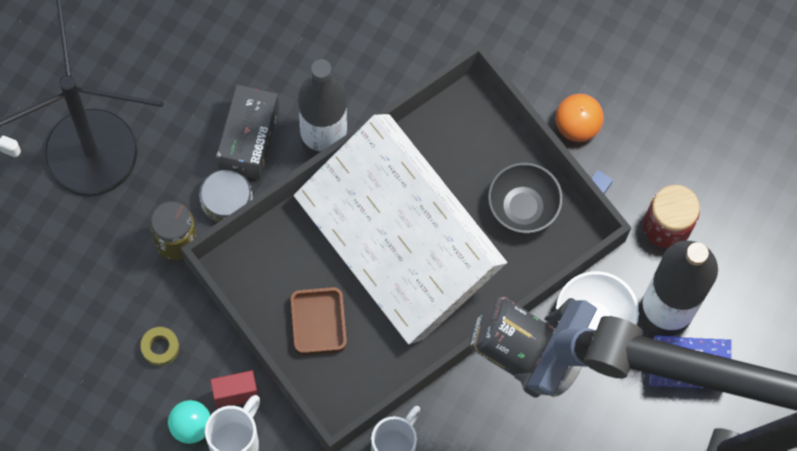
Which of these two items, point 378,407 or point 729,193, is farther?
point 729,193

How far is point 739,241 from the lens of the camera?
3316mm

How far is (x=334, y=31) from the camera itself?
3.417m

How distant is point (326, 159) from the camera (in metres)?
3.282

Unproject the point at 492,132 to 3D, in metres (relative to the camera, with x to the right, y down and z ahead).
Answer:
(0.156, -0.156, 3.363)

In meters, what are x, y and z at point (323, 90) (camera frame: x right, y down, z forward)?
(-0.115, -0.208, 3.116)

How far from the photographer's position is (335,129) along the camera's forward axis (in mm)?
3225

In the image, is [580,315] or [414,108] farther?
[414,108]

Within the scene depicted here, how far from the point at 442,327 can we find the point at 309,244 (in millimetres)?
256

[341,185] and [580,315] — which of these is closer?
[580,315]

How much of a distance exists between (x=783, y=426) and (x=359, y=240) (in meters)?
0.795

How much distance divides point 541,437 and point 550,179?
0.423 m

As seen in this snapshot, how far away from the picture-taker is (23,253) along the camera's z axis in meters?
3.282

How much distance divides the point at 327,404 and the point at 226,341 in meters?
0.194

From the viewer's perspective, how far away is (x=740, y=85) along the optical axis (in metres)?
3.403

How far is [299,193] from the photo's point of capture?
128.75 inches

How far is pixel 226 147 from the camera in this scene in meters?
3.268

